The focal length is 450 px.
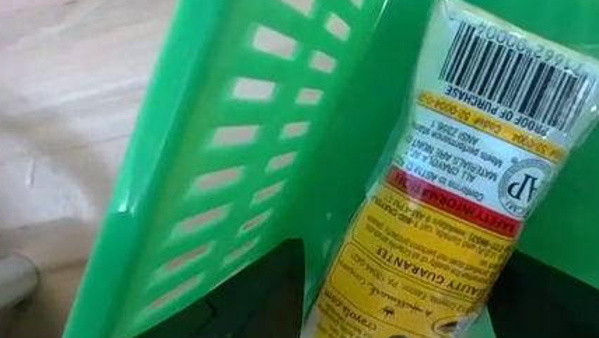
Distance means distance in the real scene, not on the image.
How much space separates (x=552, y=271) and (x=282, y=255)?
0.053 meters

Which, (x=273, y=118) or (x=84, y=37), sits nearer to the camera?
(x=273, y=118)

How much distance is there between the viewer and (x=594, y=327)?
0.060 m

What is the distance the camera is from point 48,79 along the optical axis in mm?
118

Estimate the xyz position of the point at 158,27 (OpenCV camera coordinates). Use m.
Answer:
(-0.032, -0.032, 0.109)

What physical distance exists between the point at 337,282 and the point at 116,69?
0.237 ft

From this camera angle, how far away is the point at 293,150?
9.7 centimetres

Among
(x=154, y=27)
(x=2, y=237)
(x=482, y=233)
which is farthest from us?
(x=2, y=237)

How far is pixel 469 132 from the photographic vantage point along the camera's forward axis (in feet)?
0.249

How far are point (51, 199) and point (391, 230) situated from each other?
91 millimetres

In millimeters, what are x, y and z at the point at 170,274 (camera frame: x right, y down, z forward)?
(-20, 16, 72)

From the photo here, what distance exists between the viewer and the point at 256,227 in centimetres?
10.0

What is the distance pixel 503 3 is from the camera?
0.090 metres

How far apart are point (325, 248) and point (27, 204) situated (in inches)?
3.15

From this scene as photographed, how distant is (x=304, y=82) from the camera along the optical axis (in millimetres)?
84

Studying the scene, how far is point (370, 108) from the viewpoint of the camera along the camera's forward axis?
0.101 metres

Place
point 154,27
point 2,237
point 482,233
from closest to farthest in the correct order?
1. point 482,233
2. point 154,27
3. point 2,237

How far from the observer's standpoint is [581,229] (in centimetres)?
9.5

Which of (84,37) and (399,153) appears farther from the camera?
(84,37)

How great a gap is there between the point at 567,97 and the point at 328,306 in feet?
0.198

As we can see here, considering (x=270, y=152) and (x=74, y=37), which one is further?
(x=74, y=37)

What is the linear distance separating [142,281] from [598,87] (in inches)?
3.02

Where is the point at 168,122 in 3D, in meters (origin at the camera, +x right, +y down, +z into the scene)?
(-0.014, -0.005, 0.053)
